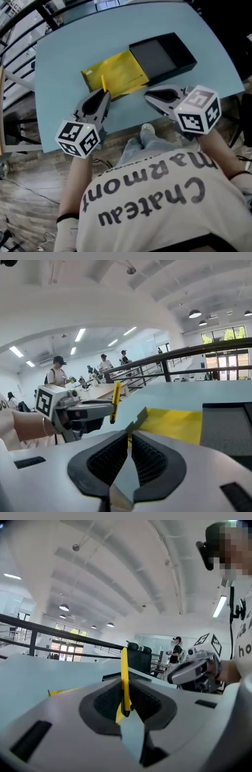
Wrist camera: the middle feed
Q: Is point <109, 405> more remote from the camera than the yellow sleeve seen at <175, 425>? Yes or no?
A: no
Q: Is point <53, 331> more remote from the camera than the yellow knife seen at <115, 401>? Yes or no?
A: yes
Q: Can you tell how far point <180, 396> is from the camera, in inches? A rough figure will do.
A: 22 in
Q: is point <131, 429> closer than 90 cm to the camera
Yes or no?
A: yes
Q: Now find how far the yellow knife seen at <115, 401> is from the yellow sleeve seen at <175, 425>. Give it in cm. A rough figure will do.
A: 27 cm
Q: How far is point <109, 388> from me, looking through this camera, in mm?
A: 1479 mm
